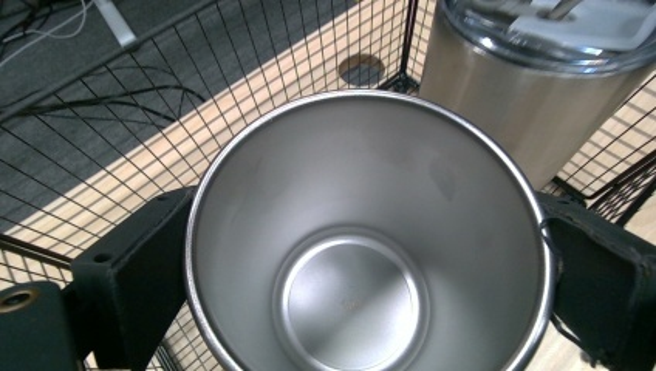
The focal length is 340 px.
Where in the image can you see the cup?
[364, 248]

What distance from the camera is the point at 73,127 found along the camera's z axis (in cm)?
122.4

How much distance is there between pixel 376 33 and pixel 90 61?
4.894ft

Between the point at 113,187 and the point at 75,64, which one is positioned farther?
the point at 75,64

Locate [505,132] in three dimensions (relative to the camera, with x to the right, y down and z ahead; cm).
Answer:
(7.5, -2.3, 14.2)

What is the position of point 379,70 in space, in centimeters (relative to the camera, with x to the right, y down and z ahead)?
(5.5, -12.3, 35.8)

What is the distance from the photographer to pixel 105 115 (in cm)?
123.9

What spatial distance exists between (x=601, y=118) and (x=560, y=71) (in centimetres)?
4.3

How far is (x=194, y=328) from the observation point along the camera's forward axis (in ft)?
0.817

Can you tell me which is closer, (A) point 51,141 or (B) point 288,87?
(B) point 288,87

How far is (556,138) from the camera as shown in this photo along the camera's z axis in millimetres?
141

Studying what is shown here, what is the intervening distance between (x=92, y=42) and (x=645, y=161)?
1840 millimetres

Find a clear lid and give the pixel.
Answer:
(557,30)

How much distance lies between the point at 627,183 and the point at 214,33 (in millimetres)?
1520

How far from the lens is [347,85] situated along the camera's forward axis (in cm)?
34.9

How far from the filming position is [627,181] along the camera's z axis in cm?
22.6

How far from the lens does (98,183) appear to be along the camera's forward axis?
0.320m

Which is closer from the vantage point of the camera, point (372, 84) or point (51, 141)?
point (372, 84)

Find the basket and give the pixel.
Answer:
[232,70]

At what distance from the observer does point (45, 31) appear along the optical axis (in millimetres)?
1503
